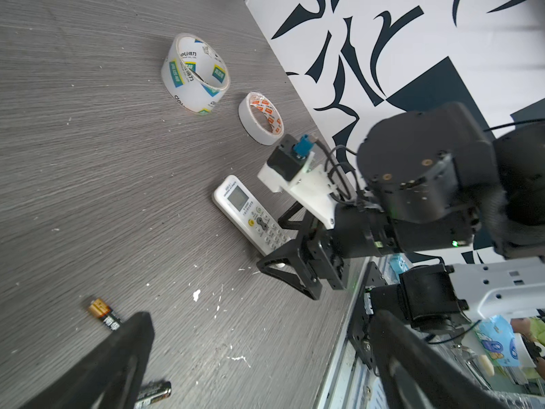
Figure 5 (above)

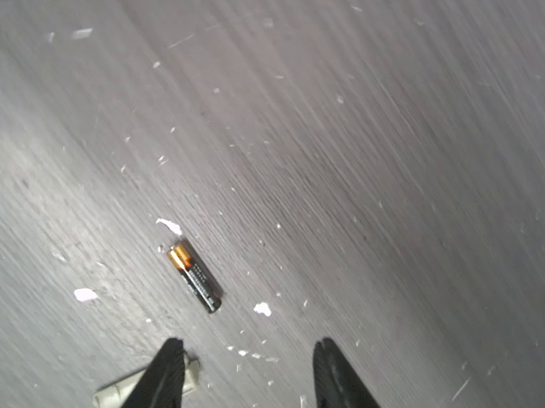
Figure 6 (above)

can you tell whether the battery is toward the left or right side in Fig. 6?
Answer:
left
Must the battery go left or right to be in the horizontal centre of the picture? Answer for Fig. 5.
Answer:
right
